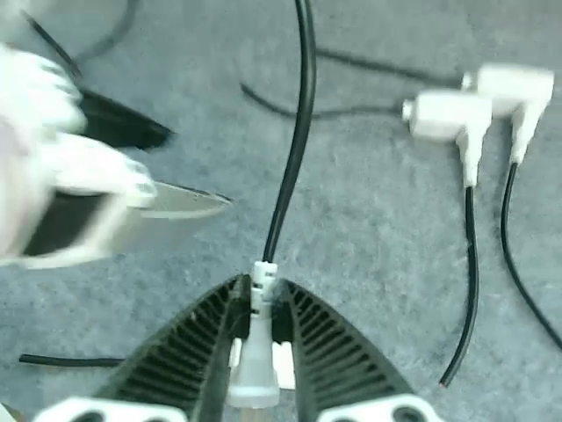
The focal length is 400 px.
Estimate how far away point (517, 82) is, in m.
0.262
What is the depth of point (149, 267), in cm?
26.5
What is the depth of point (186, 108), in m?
0.307
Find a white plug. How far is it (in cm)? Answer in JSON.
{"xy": [442, 114], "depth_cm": 26.0}
